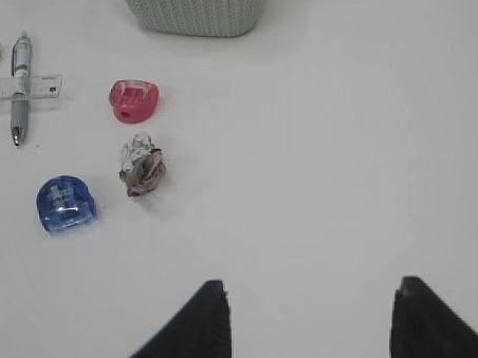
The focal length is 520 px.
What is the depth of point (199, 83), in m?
0.485
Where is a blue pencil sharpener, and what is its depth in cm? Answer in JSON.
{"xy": [66, 205], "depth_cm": 37.5}
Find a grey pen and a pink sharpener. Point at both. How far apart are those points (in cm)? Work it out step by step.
Grey pen: pixel (21, 57), depth ~ 48.0 cm
Pink sharpener: pixel (134, 98), depth ~ 44.0 cm
Offset in the image plane ~ 12.5 cm
Depth offset = 48.0 - 44.0 = 4.0 cm
Distance = sqrt(offset in the image plane**2 + depth offset**2) = sqrt(12.5**2 + 4.0**2) = 13.1 cm
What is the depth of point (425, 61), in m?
0.523
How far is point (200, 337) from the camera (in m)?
0.090
